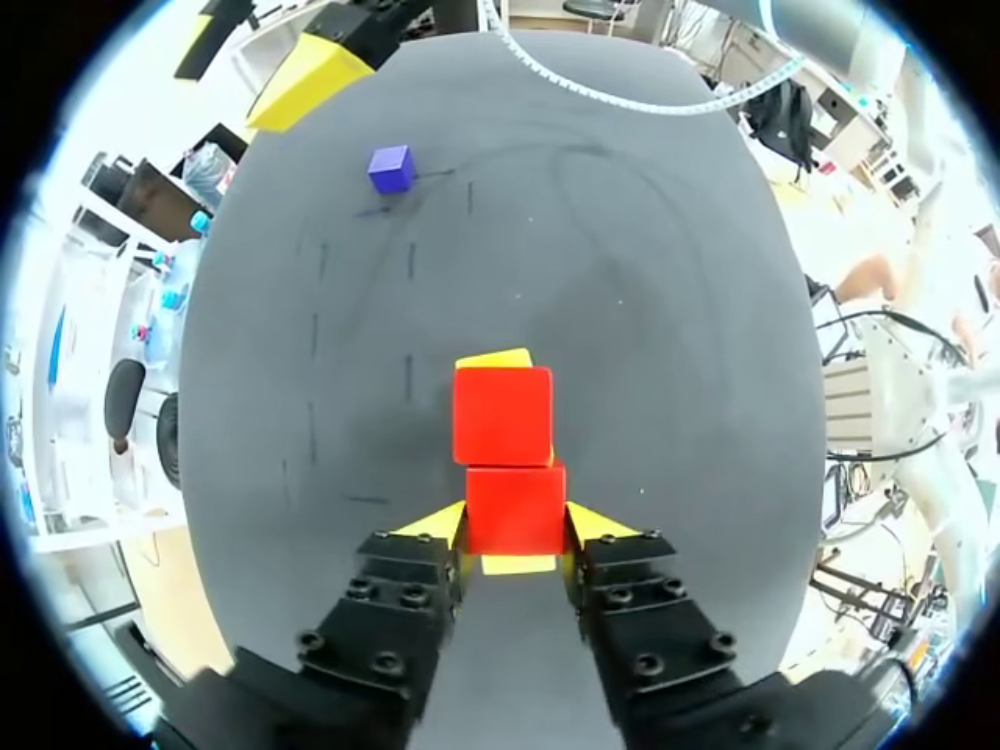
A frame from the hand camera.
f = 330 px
**Question:** Which of the purple cube seen at [391, 171] or the red cube seen at [502, 405] could the wrist camera touch with a longer straight move?
1. the purple cube
2. the red cube
**Answer:** 1

**Question:** Comparing closeness to the camera, which of these claims is a mistake: the purple cube seen at [391, 171] is nearer or the red cube seen at [502, 405] is nearer?
1. the purple cube is nearer
2. the red cube is nearer
**Answer:** 1

